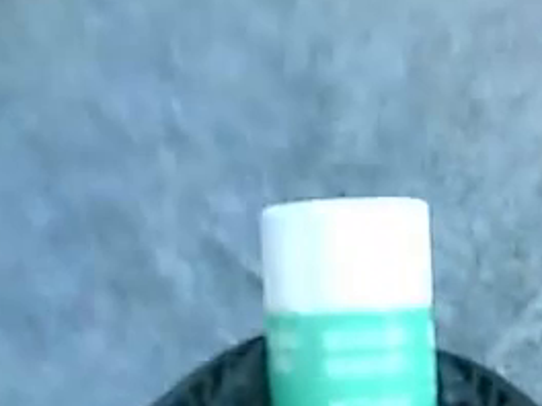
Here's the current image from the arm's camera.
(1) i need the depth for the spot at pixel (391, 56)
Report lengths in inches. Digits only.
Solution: 7.6
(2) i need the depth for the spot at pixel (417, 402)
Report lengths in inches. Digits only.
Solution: 4.4
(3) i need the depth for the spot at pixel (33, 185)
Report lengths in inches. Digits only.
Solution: 7.8
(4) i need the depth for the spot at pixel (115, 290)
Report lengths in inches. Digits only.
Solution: 7.5
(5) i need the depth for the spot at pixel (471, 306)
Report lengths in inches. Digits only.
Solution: 7.0
